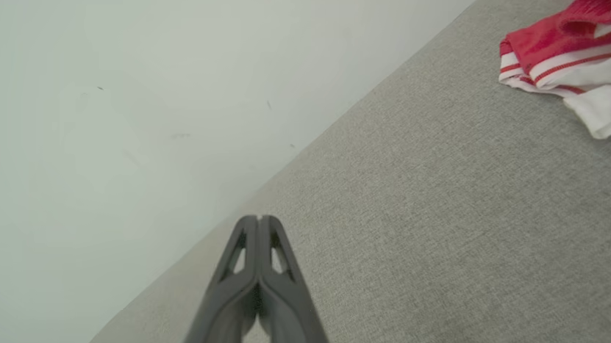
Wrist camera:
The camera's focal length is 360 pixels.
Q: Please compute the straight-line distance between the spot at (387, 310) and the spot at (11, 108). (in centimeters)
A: Roughly 75.4 cm.
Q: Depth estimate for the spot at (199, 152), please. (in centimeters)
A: Roughly 70.0 cm.
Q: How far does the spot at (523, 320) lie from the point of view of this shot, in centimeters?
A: Roughly 15.6 cm.
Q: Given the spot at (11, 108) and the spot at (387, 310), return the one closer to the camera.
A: The spot at (387, 310).
